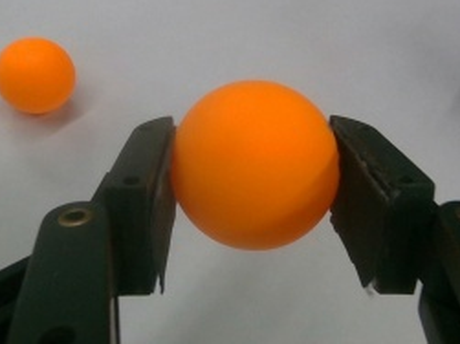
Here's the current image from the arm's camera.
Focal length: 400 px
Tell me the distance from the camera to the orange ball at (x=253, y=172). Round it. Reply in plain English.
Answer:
3 inches, roughly.
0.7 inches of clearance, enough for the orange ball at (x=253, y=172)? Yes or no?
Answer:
No.
